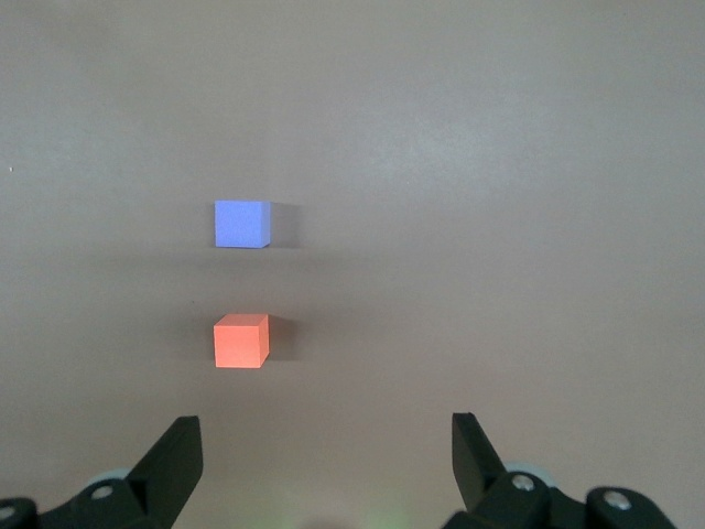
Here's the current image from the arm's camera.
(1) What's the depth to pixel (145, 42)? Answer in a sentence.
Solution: Pixel (145, 42) lies at roughly 22.6 inches from the camera.
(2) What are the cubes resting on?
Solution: The cubes are resting on a flat grayish surface.
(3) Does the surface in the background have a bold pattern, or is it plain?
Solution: Plain, with a soft sheen
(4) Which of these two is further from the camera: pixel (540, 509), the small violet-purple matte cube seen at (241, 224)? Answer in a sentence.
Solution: Depth comparison of pixel (540, 509) and the small violet-purple matte cube seen at (241, 224): the farther is the small violet-purple matte cube seen at (241, 224).
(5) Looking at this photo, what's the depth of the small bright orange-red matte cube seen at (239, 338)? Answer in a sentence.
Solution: The estimated depth of the small bright orange-red matte cube seen at (239, 338) from the camera is 22.9 inches.
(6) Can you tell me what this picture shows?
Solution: A blue cube and an orange-red cube sit on a plain grayish surface, with two black gripper fingers reaching in at the bottom.
